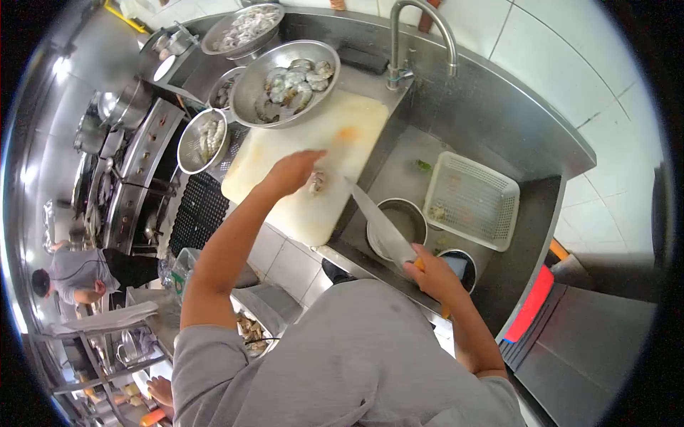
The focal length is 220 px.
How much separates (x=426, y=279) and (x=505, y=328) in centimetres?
31.4

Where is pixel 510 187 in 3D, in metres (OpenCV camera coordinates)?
(0.638, -0.106, 0.601)

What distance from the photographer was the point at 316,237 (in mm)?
498

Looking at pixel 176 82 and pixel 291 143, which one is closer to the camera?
pixel 291 143

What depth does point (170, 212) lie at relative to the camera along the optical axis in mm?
1685

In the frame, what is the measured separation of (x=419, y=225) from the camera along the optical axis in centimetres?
69.4

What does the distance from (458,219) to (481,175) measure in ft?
0.628

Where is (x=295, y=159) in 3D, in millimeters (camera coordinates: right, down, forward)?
(-73, -107, 401)

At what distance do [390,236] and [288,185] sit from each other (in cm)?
22.4

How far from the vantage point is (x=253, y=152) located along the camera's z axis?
0.536 metres

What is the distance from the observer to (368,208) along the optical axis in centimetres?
45.3

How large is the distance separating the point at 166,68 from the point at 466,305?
1617mm

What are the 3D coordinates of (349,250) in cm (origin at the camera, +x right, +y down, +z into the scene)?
(4.7, 11.3, 72.3)

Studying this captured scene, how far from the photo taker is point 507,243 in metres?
0.575

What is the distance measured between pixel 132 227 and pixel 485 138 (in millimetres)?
2378

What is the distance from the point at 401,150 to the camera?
0.773m

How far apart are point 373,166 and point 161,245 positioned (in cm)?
207.9

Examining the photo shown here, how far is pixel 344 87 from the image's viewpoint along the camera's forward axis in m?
0.526

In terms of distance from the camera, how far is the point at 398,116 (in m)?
0.743
